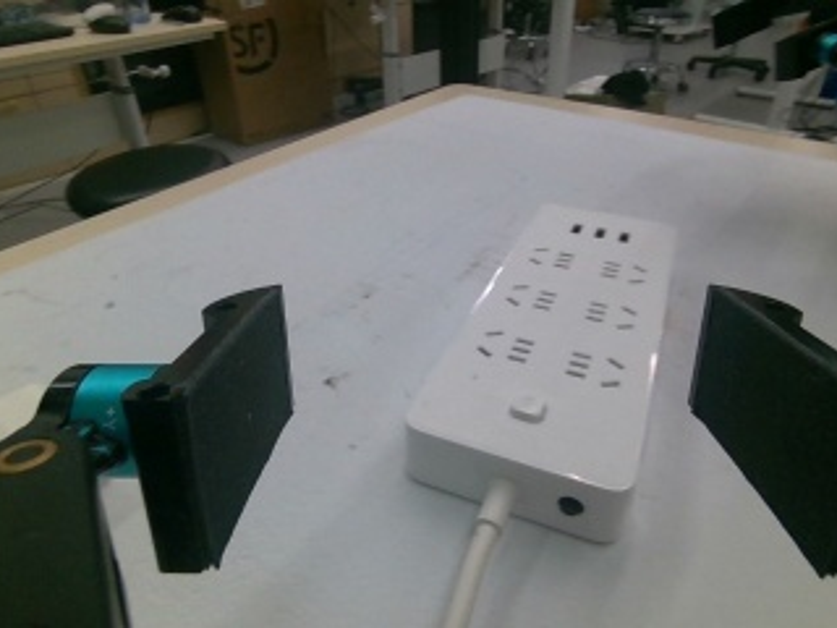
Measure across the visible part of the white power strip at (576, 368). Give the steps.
Real size ~ 8.3 cm
Opposite edges: (459, 336), (650, 389)
Size in the image = sqrt((650 - 459)**2 + (389 - 336)**2) = 198 px
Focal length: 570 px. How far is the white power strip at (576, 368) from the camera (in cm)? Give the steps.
Depth = focal length * real size / size in the image = 570 * 8.3 / 198 = 23.9 cm
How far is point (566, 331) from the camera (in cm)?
25.9
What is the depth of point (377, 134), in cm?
58.5
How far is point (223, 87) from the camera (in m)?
2.429
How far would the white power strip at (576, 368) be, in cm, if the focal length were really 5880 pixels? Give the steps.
Depth = focal length * real size / size in the image = 5880 * 8.3 / 198 = 246.5 cm
